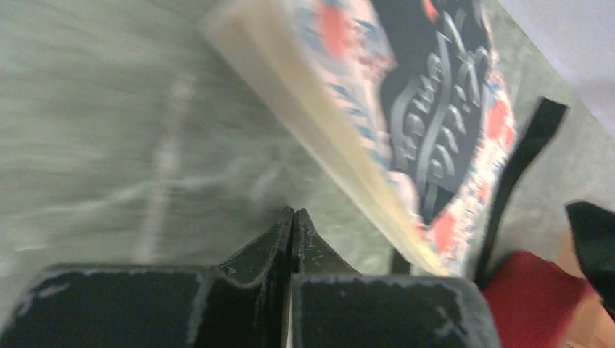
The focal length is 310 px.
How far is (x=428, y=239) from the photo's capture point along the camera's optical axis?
0.168 m

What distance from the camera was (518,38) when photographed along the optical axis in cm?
24.4

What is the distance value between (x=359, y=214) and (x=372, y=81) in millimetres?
86

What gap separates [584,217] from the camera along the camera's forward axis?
24.7 cm

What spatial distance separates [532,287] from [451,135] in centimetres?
18.8

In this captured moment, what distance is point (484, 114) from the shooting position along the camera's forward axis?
7.65 inches

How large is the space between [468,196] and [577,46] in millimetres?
197

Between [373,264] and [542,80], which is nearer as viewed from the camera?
[373,264]

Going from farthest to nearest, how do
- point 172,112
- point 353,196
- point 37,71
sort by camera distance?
point 353,196
point 172,112
point 37,71

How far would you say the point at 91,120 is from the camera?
0.323 ft

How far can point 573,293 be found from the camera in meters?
0.263

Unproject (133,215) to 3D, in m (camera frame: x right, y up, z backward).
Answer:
(-0.062, -0.014, -0.112)

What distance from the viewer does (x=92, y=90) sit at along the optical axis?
0.318 ft

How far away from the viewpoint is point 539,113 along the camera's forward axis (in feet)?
0.937

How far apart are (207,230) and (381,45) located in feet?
0.337

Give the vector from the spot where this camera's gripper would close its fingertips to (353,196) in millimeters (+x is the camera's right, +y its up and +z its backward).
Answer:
(31, 6, -16)

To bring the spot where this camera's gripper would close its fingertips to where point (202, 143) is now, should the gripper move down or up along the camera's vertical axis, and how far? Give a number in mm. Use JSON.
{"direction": "up", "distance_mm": 30}

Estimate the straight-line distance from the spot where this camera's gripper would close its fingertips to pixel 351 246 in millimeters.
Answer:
54

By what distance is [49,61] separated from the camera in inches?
3.53

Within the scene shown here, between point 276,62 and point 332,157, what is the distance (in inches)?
1.94

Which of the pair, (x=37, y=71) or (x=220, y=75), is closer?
(x=37, y=71)

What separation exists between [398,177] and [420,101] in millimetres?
39

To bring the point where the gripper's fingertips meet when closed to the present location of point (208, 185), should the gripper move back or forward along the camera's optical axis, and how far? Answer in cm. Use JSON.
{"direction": "back", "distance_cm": 2.3}

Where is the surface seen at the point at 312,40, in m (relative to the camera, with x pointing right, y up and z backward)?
(0.002, 0.043, -0.098)

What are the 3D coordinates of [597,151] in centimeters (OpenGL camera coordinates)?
(43.0, 3.6, -45.9)

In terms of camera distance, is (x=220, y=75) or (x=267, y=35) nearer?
(x=267, y=35)

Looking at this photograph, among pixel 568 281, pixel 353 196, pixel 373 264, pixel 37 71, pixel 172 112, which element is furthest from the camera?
pixel 568 281
